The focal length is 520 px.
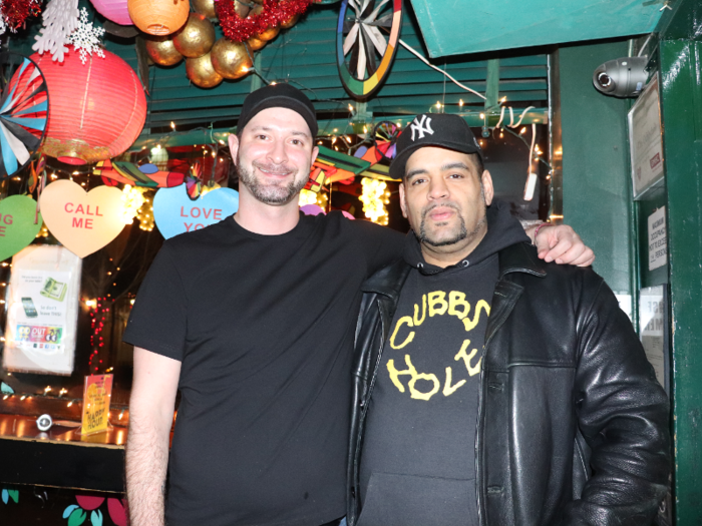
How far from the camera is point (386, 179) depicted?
161 inches

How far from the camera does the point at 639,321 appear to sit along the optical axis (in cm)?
241

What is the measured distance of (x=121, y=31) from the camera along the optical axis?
11.0 ft

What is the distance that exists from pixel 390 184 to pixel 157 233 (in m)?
2.12

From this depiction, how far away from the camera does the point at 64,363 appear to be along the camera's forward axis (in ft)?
14.2

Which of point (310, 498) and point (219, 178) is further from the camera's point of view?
point (219, 178)

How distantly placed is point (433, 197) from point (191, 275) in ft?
2.94

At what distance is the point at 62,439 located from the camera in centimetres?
345

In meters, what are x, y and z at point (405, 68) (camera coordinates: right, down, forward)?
(0.37, -1.33, 3.54)

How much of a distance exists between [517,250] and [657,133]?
34.5 inches

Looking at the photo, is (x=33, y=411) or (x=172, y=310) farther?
(x=33, y=411)

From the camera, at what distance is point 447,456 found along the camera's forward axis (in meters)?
1.58

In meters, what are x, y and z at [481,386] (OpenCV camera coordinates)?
(0.40, 0.38, 1.59)

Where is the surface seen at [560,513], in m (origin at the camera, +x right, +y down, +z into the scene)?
(0.63, 0.76, 1.57)

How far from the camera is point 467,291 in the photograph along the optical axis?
1792 millimetres

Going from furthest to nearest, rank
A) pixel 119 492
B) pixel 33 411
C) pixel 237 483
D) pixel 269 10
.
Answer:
pixel 33 411, pixel 119 492, pixel 269 10, pixel 237 483

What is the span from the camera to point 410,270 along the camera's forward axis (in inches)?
78.0

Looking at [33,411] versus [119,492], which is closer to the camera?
[119,492]

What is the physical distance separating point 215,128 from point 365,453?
2939mm

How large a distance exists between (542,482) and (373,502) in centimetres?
51

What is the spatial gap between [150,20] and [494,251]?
6.76ft

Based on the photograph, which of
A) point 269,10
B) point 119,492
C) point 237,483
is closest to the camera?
point 237,483

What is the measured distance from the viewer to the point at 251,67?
3324mm
